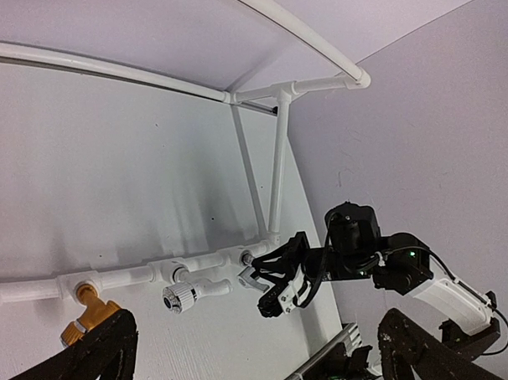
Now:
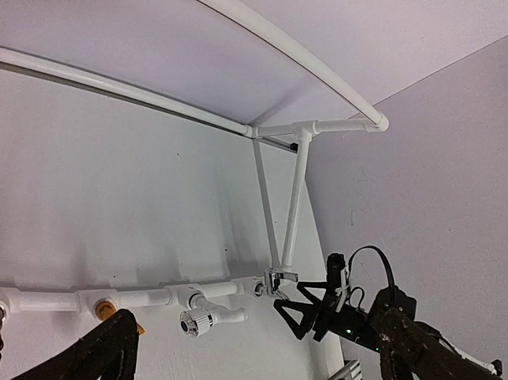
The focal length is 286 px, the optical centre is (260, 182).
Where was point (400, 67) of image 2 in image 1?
[381, 23]
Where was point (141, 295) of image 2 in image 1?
[123, 275]
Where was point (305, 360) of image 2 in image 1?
[300, 328]
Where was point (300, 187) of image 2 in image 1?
[282, 151]
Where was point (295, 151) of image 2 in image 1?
[275, 113]
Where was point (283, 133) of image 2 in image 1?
[262, 96]
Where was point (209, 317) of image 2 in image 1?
[193, 291]
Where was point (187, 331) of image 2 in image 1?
[170, 307]
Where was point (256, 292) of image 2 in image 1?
[244, 261]
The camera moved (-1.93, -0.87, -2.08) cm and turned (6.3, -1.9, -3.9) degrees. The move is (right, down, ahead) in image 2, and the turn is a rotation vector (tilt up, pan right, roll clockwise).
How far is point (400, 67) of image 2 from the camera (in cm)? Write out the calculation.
Same point in image 1: (381, 23)
Lens distortion: too large to triangulate
Estimated depth ≈ 66.1 cm
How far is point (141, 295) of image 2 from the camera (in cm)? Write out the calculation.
Same point in image 1: (123, 275)
Lens distortion: too large to triangulate
Estimated depth ≈ 38.9 cm
